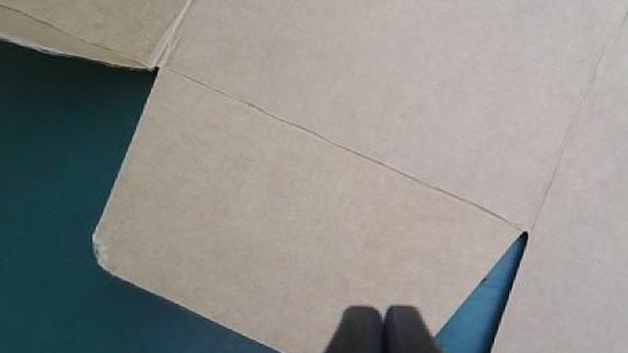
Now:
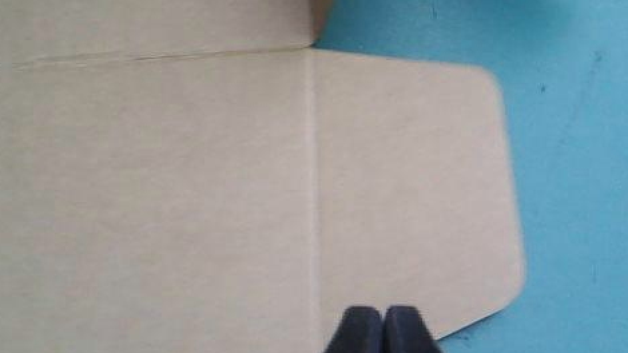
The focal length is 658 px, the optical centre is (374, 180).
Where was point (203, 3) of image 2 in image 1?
out of view
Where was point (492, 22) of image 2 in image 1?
out of view
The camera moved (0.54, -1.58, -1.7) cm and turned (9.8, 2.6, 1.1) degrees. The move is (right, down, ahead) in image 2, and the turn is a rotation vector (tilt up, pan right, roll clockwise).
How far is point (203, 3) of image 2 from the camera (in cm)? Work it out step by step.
Same point in image 1: out of view, so can't triangulate
Depth ≈ 36.8 cm
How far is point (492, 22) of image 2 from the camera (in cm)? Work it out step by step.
Same point in image 1: out of view, so can't triangulate
Depth ≈ 37.1 cm
